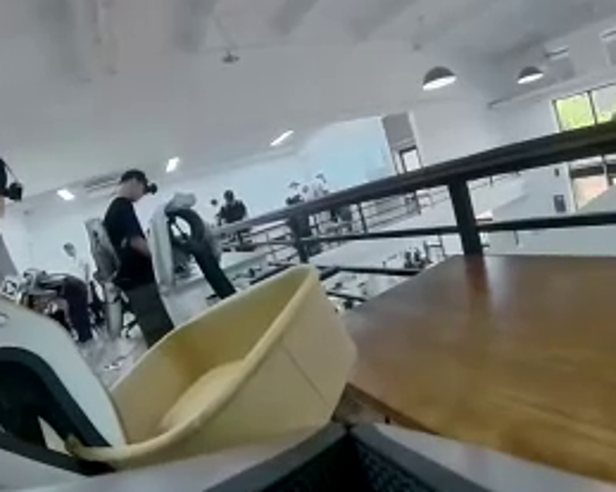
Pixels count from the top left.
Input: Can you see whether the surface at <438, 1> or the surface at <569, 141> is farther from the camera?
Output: The surface at <438, 1>
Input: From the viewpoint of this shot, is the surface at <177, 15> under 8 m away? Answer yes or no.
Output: Yes
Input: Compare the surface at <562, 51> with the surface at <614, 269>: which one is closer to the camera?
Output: The surface at <614, 269>
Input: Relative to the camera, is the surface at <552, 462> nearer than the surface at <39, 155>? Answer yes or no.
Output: Yes
